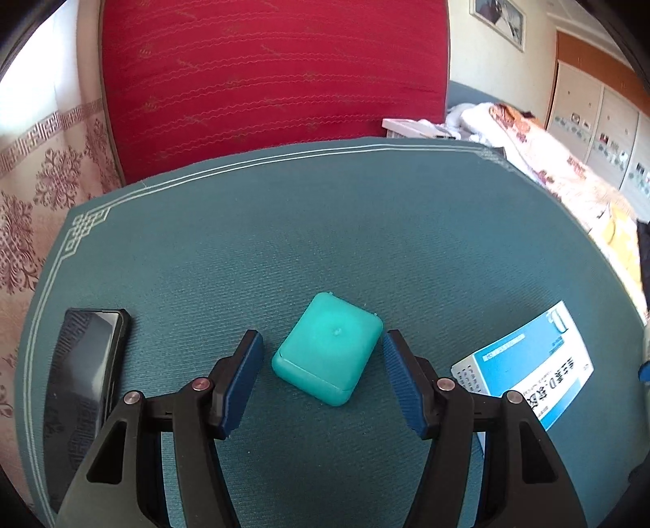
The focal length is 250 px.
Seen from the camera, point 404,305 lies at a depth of 5.6 inches.
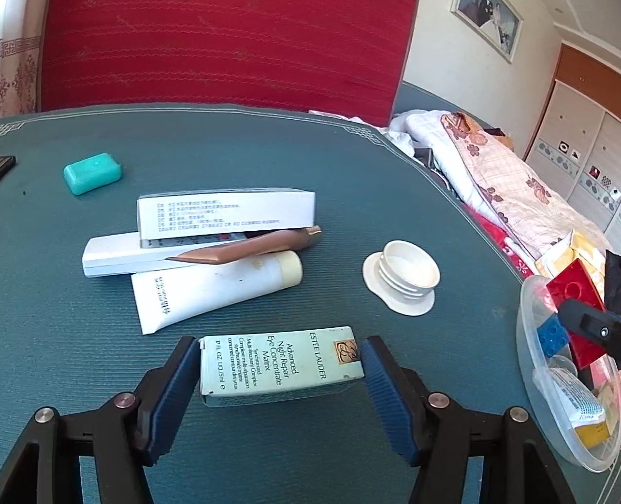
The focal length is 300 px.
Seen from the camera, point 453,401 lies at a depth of 2.9 inches.
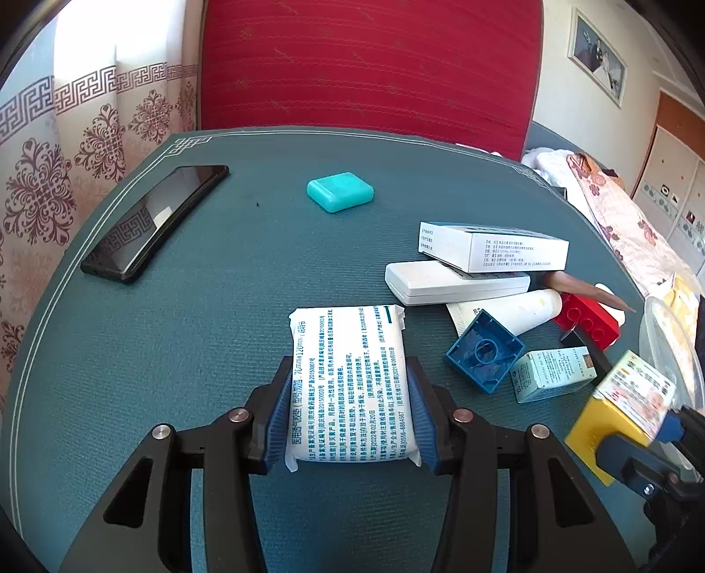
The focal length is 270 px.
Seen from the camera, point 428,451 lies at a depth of 2.8 inches.
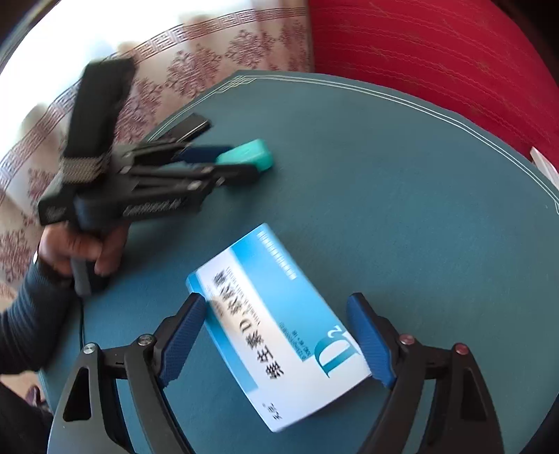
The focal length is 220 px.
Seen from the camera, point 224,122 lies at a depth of 10.5 inches.
